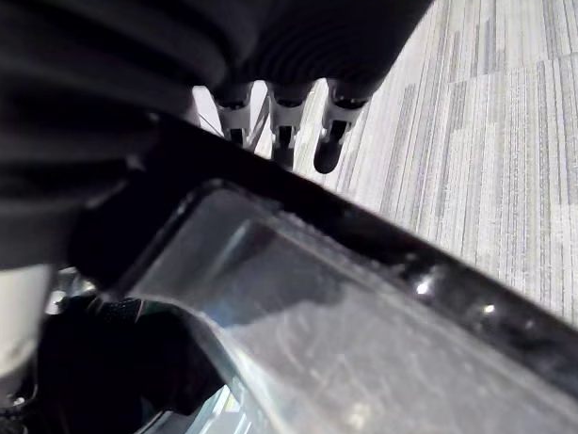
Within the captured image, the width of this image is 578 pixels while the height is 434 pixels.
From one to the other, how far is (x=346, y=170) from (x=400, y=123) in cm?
15.7

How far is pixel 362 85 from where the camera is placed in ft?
0.340

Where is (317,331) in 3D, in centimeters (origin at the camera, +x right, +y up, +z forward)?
(0.8, -3.3, 8.3)

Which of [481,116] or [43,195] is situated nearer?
[43,195]

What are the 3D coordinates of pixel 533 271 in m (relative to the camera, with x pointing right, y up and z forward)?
(0.363, -0.082, 0.450)

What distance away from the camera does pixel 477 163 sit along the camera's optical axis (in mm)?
569

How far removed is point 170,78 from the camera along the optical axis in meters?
0.064

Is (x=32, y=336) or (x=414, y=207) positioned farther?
(x=414, y=207)

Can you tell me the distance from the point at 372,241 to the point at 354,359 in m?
0.036

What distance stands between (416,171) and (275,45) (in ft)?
1.981

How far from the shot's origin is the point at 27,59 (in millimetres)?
47

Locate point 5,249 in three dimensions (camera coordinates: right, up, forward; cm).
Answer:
(-6.4, -0.7, 6.4)

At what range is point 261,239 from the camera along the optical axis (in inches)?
3.32

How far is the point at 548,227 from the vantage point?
0.472 m

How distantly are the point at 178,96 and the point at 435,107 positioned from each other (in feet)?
2.387

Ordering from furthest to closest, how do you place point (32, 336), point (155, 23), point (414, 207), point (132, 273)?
point (414, 207) → point (32, 336) → point (132, 273) → point (155, 23)

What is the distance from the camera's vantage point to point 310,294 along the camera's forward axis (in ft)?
0.268

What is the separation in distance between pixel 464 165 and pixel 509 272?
21.7cm

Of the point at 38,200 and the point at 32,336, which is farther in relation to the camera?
the point at 32,336

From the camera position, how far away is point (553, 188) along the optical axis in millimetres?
495

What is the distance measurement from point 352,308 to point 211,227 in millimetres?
45

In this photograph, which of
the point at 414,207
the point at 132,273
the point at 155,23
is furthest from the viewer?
the point at 414,207

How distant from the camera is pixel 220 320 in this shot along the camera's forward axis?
0.092 meters
